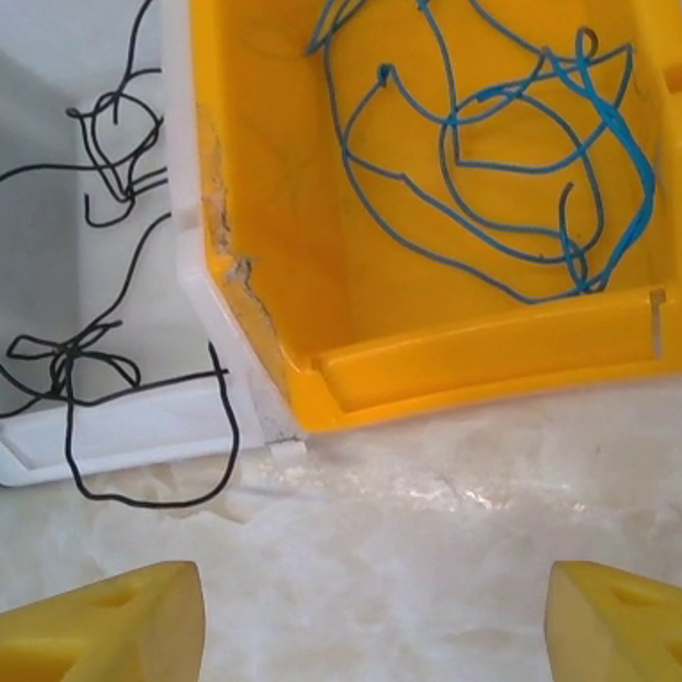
(1) Is less or more of the white bin located at (15, 75) found on the photo's right half than on its left half?
Solution: less
(2) If you stood in front of the camera facing into its lens, which hand would be on the side of the white bin located at (15, 75): right or left?
Solution: right
